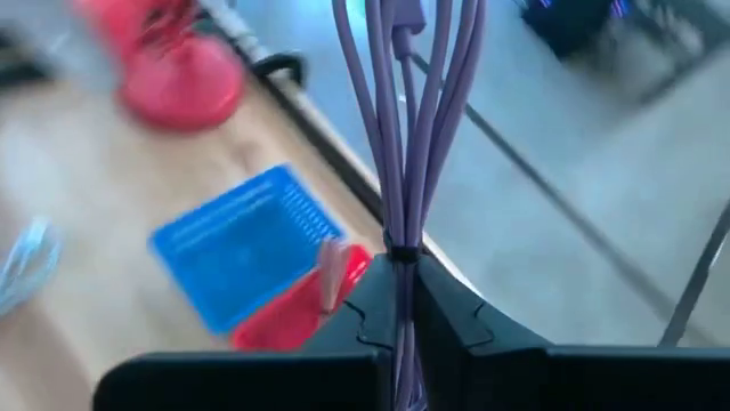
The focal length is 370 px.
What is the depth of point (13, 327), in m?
0.320
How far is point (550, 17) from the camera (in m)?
2.389
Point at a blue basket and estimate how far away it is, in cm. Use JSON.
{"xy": [236, 249], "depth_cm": 39.8}
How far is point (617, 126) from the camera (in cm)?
237.2
